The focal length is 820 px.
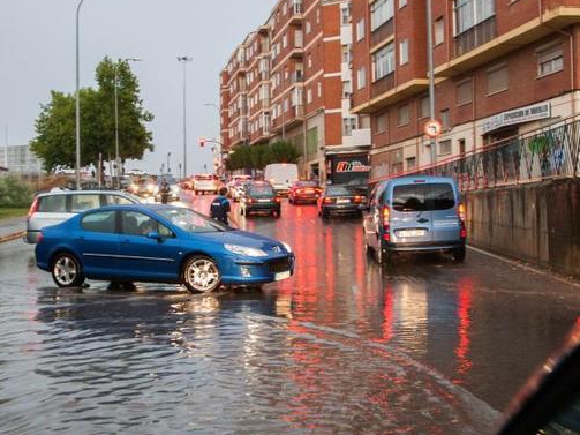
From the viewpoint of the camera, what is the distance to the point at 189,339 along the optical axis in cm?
866

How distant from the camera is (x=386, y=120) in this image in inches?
2002

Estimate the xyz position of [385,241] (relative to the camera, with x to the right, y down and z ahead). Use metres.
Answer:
(1.92, 0.49, 16.71)

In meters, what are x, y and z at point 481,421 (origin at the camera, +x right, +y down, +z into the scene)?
(1.25, 1.34, 5.50)

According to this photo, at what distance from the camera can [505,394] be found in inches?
245

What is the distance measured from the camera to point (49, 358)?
25.2 ft

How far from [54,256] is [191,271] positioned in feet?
9.22

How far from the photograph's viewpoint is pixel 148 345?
835 centimetres

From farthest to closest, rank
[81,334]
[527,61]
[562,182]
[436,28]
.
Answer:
[436,28] > [527,61] > [562,182] > [81,334]

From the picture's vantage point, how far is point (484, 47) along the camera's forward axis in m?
34.6

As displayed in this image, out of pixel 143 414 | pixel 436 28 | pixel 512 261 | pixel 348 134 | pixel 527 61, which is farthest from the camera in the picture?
pixel 348 134

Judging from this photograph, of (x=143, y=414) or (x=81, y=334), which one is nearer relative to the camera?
(x=143, y=414)

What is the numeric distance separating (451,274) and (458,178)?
34.8 ft

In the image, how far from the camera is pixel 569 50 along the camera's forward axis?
30993 millimetres

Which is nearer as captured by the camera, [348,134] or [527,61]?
[527,61]

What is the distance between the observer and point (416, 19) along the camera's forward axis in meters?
43.2

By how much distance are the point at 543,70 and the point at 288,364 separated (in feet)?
91.5

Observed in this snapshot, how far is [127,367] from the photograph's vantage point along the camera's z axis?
7.21 meters

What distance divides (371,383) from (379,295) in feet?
19.2

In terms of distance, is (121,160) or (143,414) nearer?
(143,414)

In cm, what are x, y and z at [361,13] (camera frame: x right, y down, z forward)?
(457, -1313, 5325)

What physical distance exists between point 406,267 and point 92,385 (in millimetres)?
11032

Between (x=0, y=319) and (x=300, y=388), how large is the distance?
5543 millimetres
